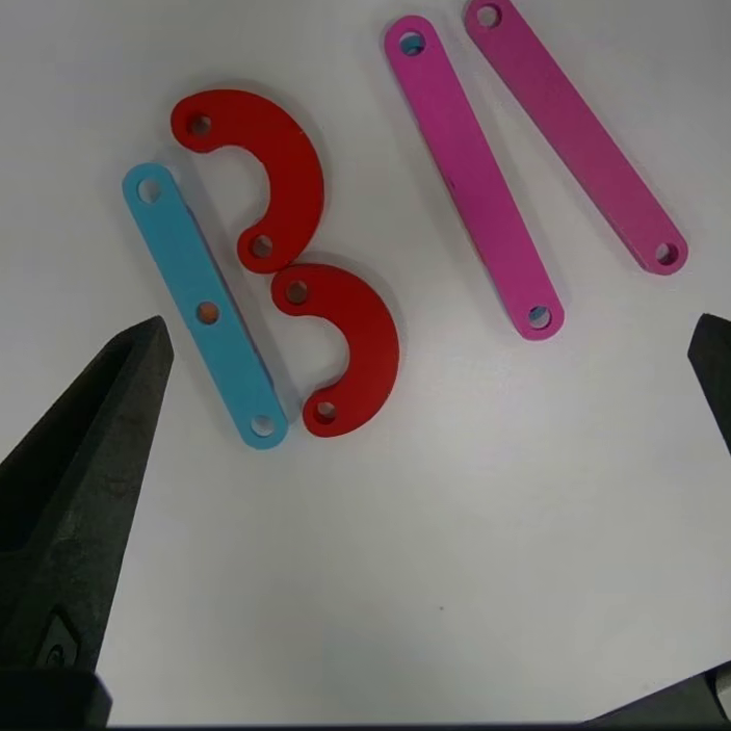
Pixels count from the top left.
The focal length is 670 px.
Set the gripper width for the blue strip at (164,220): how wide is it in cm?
2.1
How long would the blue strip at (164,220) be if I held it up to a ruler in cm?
12.0
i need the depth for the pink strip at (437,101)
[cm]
24.7
